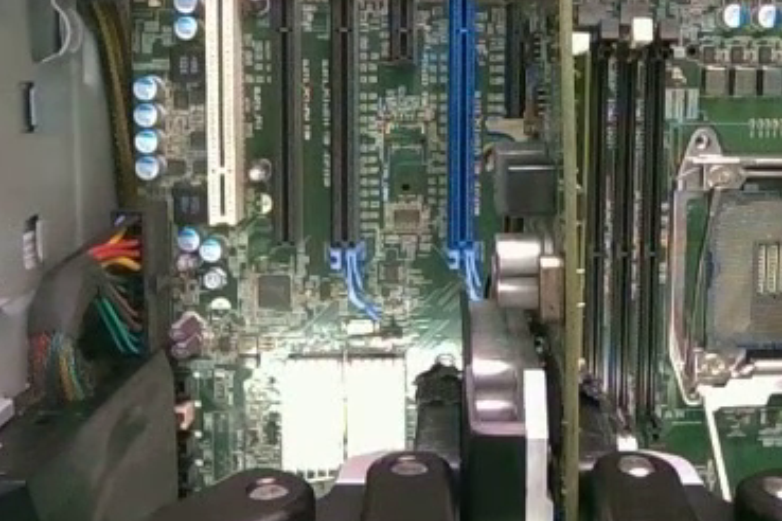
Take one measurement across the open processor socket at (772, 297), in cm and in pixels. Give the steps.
Real size: about 8.0 cm
Endpoints: (771, 158), (774, 376)
Size in the image = sqrt((774 - 771)^2 + (376 - 158)^2) = 218 px
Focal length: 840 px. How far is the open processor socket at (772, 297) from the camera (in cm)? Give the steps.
Depth = focal length * real size / size in the image = 840 * 8.0 / 218 = 30.8 cm
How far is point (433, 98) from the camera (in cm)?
29.6
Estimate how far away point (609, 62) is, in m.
0.292
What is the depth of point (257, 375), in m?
0.300
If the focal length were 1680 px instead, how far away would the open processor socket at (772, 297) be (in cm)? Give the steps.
Depth = focal length * real size / size in the image = 1680 * 8.0 / 218 = 61.7 cm
